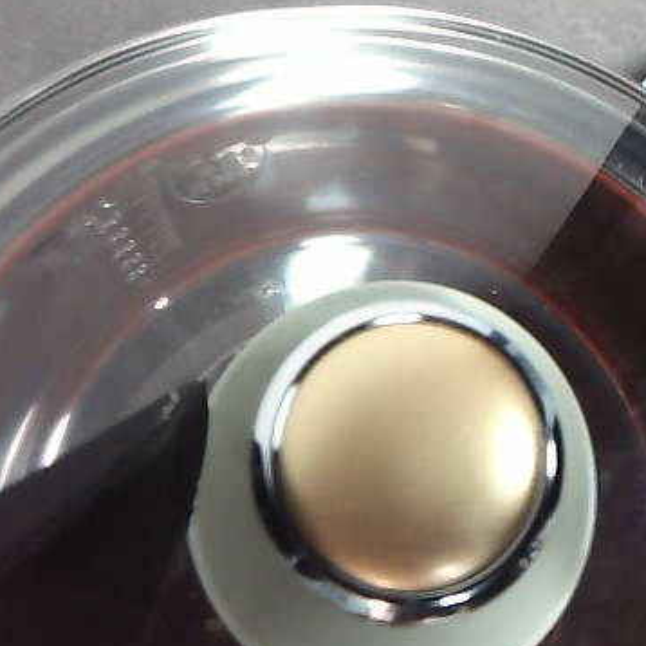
Input: How far does the knob located at column 412, row 461 sit from the gripper fingertips?
(A) 30mm
(B) 16mm
(C) 56mm
(D) 105mm
Output: (B) 16mm
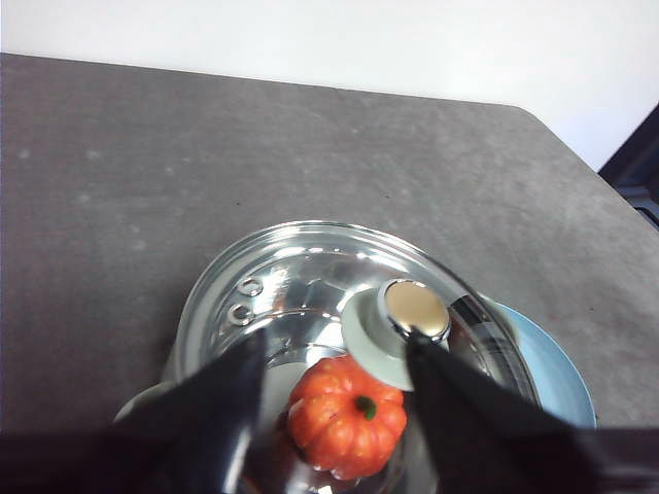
Input: How far does the lid located at column 310, row 279 sit from the gripper fingertips?
(A) 69mm
(B) 38mm
(C) 230mm
(D) 126mm
Output: (C) 230mm
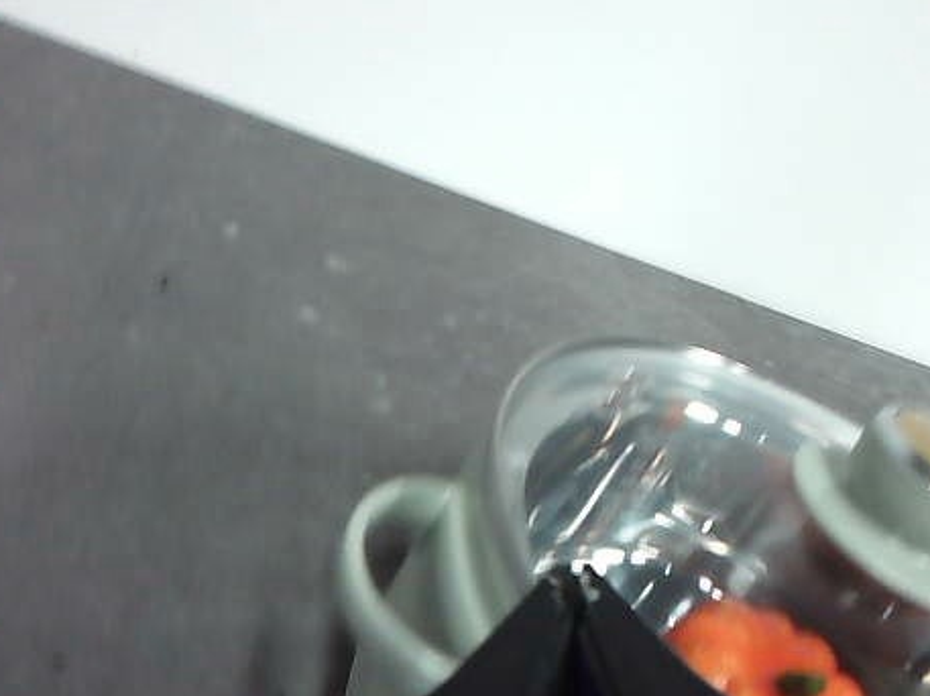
Input: How far does the small ribbed orange pumpkin located at column 788, row 674 sit from the gripper fingertips?
(A) 394mm
(B) 1741mm
(C) 188mm
(D) 828mm
Output: (C) 188mm
